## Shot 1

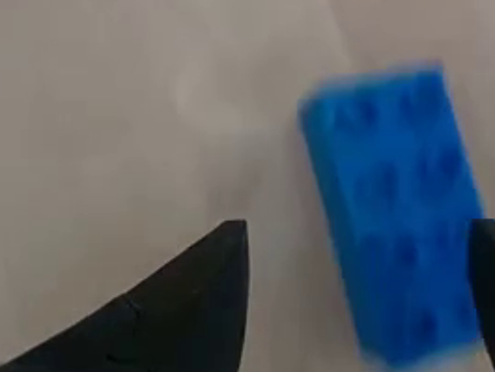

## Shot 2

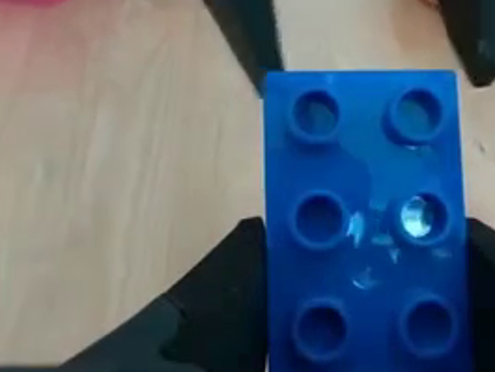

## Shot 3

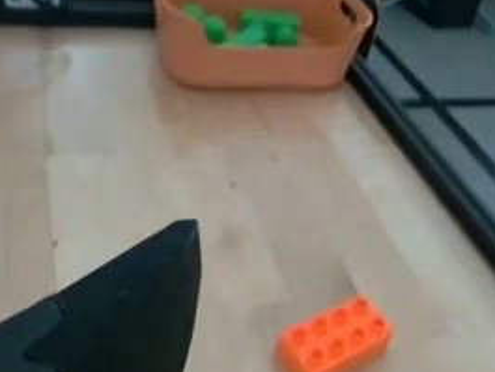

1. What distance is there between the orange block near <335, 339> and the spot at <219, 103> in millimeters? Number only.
268
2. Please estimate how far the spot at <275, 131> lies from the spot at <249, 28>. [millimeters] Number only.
137
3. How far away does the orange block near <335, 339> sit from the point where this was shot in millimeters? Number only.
343
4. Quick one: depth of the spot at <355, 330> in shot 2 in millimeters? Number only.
92
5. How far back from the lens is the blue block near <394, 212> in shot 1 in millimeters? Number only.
130
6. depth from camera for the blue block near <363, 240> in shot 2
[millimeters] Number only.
92
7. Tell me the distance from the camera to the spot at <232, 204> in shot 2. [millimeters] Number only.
306
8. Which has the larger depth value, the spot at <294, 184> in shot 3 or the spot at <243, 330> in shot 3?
spot at <294, 184> in shot 3
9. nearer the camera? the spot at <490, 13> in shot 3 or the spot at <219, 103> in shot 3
spot at <219, 103> in shot 3
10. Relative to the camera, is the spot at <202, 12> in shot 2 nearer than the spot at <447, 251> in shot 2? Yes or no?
no
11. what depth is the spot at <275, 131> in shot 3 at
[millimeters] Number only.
525
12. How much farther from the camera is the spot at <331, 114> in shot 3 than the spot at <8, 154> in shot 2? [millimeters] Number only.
252
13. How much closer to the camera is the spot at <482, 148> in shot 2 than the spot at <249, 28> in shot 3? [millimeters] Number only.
253
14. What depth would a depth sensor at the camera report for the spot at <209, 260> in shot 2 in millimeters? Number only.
87
